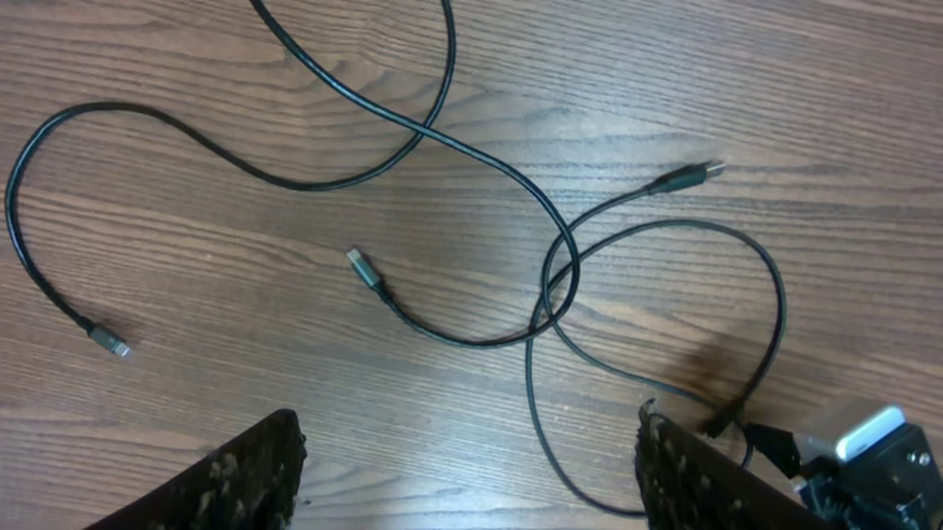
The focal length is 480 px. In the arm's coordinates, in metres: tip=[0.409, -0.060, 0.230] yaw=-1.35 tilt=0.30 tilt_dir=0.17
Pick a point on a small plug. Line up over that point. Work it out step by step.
Small plug: pixel (109, 340)
Going straight down, the gripper lands at: (465, 260)
Gap right in the image ≈ -0.251 m
Gap up in the image ≈ -0.060 m
Image right, in the arm's axes = (cos(yaw), sin(yaw)) = (cos(-1.35), sin(-1.35)) = (0.219, -0.976)
Image up, in the arm's axes = (-sin(yaw), cos(yaw)) = (0.976, 0.219)
Move = gap right × image right + gap up × image up = -0.251 × (0.219, -0.976) + (-0.060) × (0.976, 0.219) = (-0.114, 0.232) m
New position = tip + move = (0.409, -0.060) + (-0.114, 0.232) = (0.295, 0.172) m
Distance to move = √((-0.114)² + 0.232²) = 0.258 m
Lined up before moving (within 0.02 m)? 0.258 ≥ 0.02, so no
